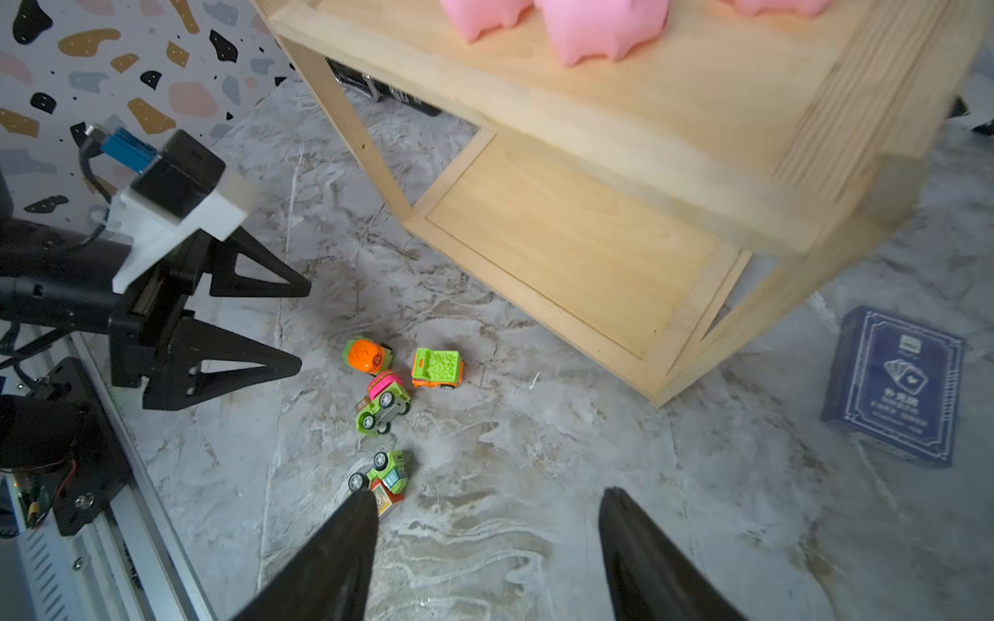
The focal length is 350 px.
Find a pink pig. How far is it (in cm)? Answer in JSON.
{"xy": [591, 27], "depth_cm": 12.7}
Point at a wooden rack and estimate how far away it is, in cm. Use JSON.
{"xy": [750, 138], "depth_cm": 11.1}
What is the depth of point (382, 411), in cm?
29.7
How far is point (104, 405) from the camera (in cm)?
39.3
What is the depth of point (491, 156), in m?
0.390
